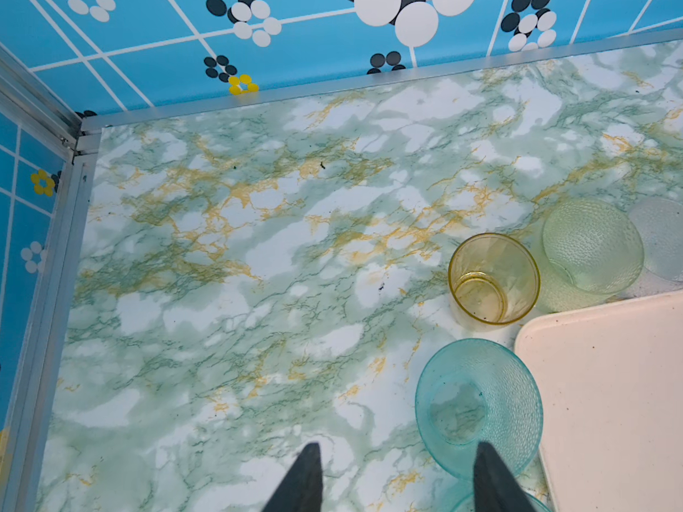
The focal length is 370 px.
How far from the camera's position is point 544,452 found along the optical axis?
0.30 meters

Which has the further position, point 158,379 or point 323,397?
point 158,379

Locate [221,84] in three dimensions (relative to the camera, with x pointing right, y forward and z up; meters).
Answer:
(-0.154, 0.517, 0.213)

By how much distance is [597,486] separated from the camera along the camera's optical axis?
28.6cm

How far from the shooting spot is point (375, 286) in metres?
0.38

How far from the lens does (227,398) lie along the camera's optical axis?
36.9 cm

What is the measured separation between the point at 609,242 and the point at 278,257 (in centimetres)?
30.9

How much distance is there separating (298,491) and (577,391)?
1.083 feet

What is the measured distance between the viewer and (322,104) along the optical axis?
1.568 ft

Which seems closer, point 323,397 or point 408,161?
point 323,397

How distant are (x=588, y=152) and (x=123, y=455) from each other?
1.814ft

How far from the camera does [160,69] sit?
49.4 cm

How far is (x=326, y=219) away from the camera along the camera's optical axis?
419 millimetres

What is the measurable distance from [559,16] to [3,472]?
30.80 inches

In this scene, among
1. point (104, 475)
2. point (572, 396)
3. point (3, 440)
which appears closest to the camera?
point (572, 396)

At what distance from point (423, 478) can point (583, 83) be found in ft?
1.52

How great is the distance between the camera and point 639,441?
0.29m

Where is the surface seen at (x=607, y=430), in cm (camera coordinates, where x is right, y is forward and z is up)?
(23.2, 29.8, -14.2)

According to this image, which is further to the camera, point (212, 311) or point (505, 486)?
point (212, 311)

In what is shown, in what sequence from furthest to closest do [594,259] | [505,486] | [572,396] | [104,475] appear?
[104,475], [572,396], [594,259], [505,486]

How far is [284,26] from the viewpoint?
454 millimetres

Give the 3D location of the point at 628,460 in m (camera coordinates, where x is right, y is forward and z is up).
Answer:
(0.243, 0.287, -0.162)

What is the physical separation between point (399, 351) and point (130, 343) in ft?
0.88
